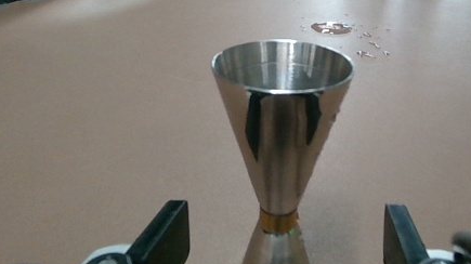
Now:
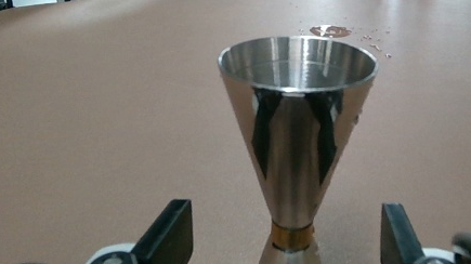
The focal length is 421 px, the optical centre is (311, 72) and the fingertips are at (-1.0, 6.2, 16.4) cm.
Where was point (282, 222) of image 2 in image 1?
[269, 209]
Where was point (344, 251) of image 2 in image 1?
[331, 238]
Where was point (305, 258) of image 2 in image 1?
[290, 241]
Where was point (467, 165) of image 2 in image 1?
[459, 162]
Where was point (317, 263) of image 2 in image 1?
[301, 246]
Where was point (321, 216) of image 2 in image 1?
[310, 206]
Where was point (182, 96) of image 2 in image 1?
[184, 90]
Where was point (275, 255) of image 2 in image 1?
[263, 239]
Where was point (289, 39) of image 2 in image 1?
[277, 43]
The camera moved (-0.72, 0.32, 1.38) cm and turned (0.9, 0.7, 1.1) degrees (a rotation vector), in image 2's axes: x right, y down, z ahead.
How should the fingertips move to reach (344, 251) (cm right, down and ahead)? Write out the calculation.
Match in image 1: (331, 238)
Lens distortion: small
With the camera's turn undone = (331, 238) rotated by (-0.9, -0.7, -1.1) degrees = (329, 245)
Shift in x = 329 - 344 = -15 px
Pixels from centre = 329 - 311 = 18 px
Depth = (focal length * move right - pixels from centre * move ahead) / shift = (421 * (-0.72) - 18 * 1.38) / (-15) = (-303.12 - 24.84) / (-15) = -327.96 / (-15) = 21.9 cm
Right of the camera = (x - centre x) * depth / focal length = (344 - 311) * 21.9 / 421 = 1.7 cm
Down from the camera = (y - centre y) * depth / focal length = (251 - 72) * 21.9 / 421 = 9.3 cm
Offset = (right, down, depth) - fingertips = (1.7, 9.3, 21.9) - (-1.0, 6.2, 16.4) = (2.7, 3.1, 5.5) cm
Between the fingers? no
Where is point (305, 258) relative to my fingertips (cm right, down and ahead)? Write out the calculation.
Match in image 1: (290, 241)
Lens distortion: small
With the camera's turn undone = (290, 241) rotated by (-0.9, -0.7, -1.1) degrees = (288, 249)
Shift in x = 288 - 305 = -17 px
Pixels from centre = 288 - 311 = -23 px
Depth = (focal length * move right - pixels from centre * move ahead) / shift = (421 * (-0.72) - (-23) * 1.38) / (-17) = (-303.12 - (-31.74)) / (-17) = -271.38 / (-17) = 16.0 cm
Right of the camera = (x - centre x) * depth / focal length = (305 - 311) * 16.0 / 421 = -0.2 cm
Down from the camera = (y - centre y) * depth / focal length = (258 - 72) * 16.0 / 421 = 7.1 cm
Offset = (right, down, depth) - fingertips = (-0.2, 7.1, 16.0) - (-1.0, 6.2, 16.4) = (0.8, 0.9, -0.4) cm
Between the fingers? yes
